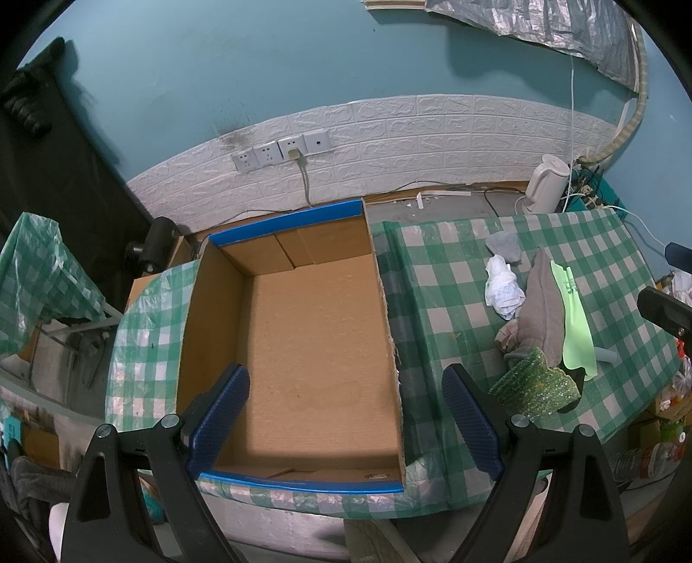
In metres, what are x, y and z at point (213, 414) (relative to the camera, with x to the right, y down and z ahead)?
(-0.045, 0.042, 0.076)

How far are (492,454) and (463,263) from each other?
355 mm

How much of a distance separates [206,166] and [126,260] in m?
0.496

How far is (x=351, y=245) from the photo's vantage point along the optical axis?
38.2 centimetres

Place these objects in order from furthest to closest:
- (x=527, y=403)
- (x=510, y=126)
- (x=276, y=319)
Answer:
(x=510, y=126), (x=276, y=319), (x=527, y=403)

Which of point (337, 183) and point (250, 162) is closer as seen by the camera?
point (250, 162)

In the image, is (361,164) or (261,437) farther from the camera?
(361,164)

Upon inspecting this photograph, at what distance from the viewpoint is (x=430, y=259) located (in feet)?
1.243

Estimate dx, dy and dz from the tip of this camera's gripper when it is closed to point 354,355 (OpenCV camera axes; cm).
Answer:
(1.4, 4.8, 20.7)

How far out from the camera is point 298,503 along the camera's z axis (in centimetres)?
24.2

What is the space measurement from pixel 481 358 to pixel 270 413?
28.4 cm

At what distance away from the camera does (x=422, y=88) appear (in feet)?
1.970

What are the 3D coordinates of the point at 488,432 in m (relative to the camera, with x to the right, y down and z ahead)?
(0.045, 0.044, 0.066)

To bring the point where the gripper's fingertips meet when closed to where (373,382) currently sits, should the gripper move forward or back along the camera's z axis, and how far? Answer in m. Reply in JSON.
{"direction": "forward", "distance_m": 0.185}

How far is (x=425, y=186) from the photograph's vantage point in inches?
37.26

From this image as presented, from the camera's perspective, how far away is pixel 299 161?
82.5cm

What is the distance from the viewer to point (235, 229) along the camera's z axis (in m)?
0.335

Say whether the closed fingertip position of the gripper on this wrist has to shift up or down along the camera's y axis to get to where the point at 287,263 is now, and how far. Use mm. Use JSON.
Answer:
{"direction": "up", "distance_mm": 80}

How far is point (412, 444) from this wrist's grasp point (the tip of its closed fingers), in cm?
20.7

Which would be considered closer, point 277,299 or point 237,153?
point 277,299

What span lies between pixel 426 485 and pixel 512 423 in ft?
0.806

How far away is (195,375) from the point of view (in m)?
0.268

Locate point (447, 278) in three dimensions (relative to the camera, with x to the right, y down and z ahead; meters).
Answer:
(0.150, -0.020, 0.364)

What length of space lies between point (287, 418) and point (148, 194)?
1063mm

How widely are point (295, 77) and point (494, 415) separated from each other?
835mm

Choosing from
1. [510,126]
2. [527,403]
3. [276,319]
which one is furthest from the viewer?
[510,126]

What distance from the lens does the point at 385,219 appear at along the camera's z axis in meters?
0.942
